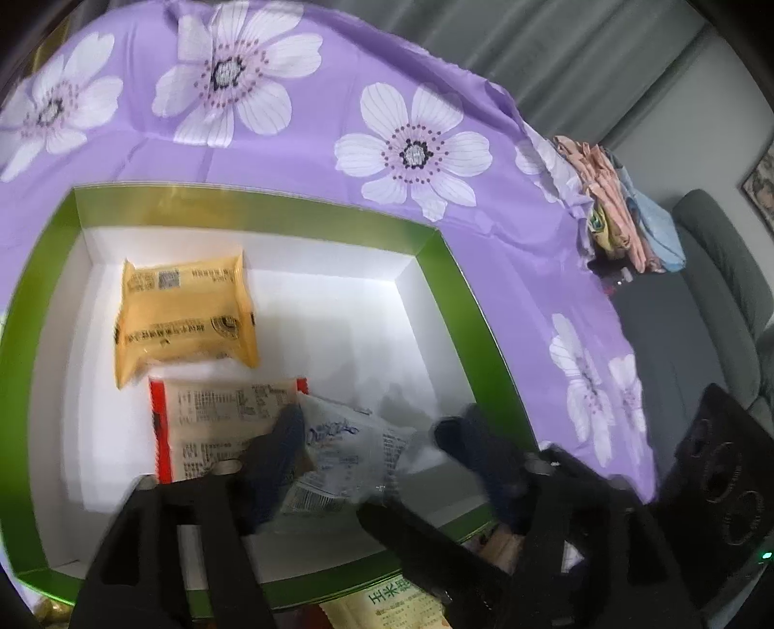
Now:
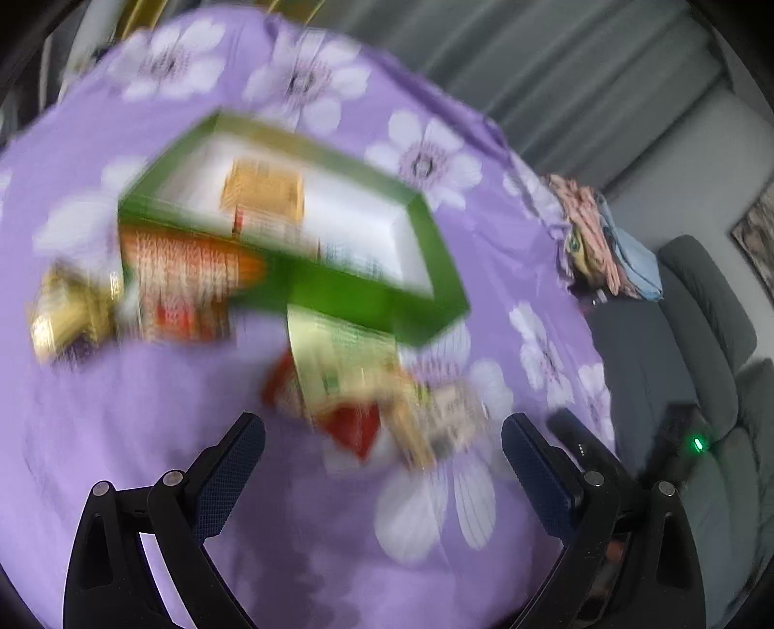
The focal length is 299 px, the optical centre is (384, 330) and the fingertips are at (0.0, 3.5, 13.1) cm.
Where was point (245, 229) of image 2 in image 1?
[174, 416]
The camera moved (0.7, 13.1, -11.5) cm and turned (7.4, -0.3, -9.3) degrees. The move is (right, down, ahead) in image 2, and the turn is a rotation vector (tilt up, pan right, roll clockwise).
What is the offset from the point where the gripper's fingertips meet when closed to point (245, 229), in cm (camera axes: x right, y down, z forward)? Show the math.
In image 1: (174, 416)
Lens distortion: too large to triangulate
Estimated depth ~ 22.8 cm
Right of the camera ~ -12.0 cm
Down from the camera ~ -8.7 cm
From the fingertips = (right, down, depth) - fingertips = (-12.0, -8.7, 22.8) - (0.0, 3.5, 13.1) = (-12.0, -12.2, 9.7) cm
If I closed now, would that point be between the fingertips? no
